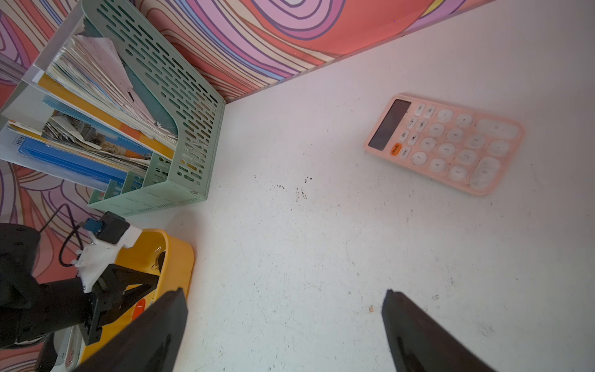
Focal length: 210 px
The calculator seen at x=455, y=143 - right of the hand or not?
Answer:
yes
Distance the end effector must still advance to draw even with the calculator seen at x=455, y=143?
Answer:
approximately 171 mm
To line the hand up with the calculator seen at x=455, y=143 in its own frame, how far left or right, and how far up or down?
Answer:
191 mm to the right; 21 mm up
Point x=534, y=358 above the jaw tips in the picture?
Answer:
no
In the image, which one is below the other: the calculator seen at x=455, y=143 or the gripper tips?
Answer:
the gripper tips
